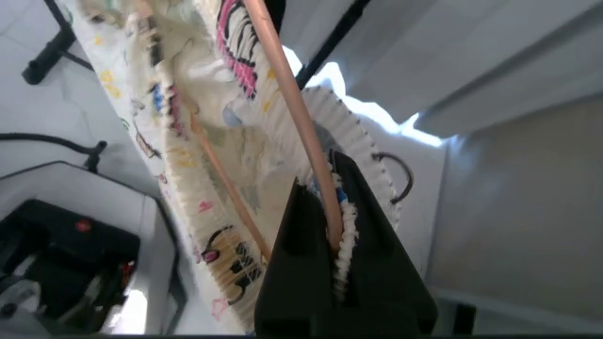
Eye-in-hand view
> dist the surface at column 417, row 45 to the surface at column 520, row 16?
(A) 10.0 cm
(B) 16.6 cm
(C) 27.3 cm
C
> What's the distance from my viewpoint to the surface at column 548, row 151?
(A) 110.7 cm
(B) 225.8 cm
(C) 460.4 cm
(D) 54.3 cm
A
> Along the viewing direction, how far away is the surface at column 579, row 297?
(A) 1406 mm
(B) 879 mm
B
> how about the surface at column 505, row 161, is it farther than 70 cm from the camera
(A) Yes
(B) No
A
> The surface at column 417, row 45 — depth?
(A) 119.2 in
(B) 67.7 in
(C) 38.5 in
C
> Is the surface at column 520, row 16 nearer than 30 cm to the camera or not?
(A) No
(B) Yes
A
